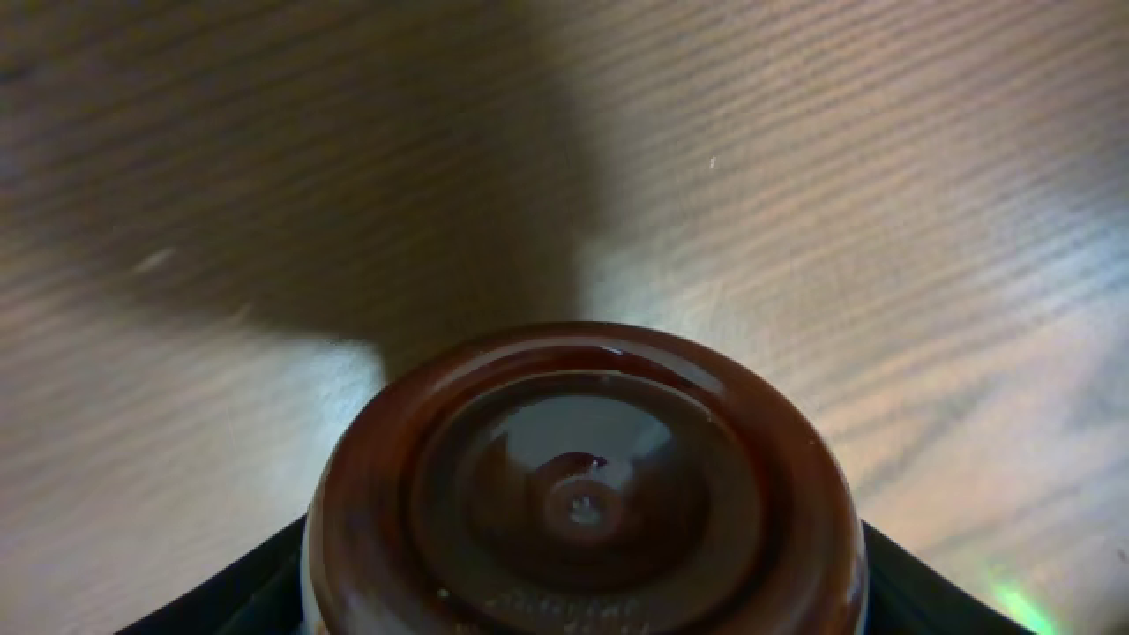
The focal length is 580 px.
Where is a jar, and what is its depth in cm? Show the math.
Position in the image: (583, 485)
Edge pixels: (321, 478), (844, 478)
Span in pixels = 844 - 321 = 523 px
Physical span ≈ 6.7 cm
Distance from the camera = focal length · physical span / span in pixels = 580 · 6.7 / 523 = 7.4 cm
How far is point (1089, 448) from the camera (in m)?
0.20
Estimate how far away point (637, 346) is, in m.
0.08
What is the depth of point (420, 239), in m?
0.12
